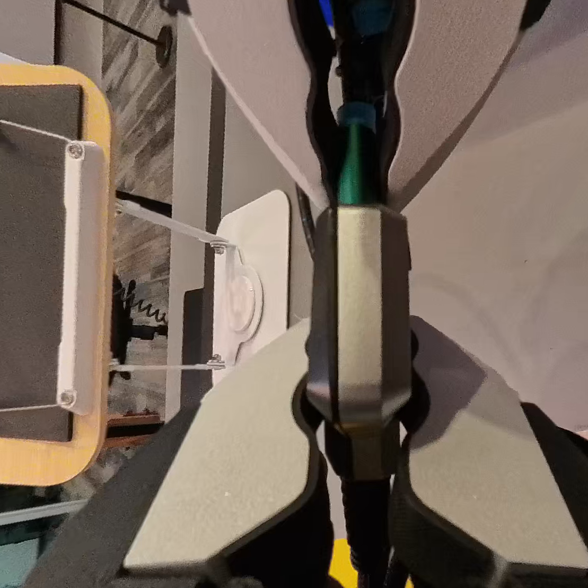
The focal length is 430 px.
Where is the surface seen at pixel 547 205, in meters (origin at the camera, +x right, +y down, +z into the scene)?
(0.141, -0.048, 0.227)

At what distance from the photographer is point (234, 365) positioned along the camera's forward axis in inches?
19.90

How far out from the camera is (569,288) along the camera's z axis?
0.210 meters

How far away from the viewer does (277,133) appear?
0.112 metres

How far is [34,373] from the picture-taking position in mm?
377

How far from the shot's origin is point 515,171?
24.7 cm

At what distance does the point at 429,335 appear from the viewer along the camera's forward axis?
0.112 m

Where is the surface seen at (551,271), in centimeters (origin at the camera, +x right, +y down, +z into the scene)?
(14.2, -1.2, 22.0)

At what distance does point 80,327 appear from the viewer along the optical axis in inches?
14.15

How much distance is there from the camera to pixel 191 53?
0.722 metres

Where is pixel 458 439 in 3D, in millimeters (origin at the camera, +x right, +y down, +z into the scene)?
(32, 28, 76)

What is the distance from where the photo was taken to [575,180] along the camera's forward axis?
0.217 metres
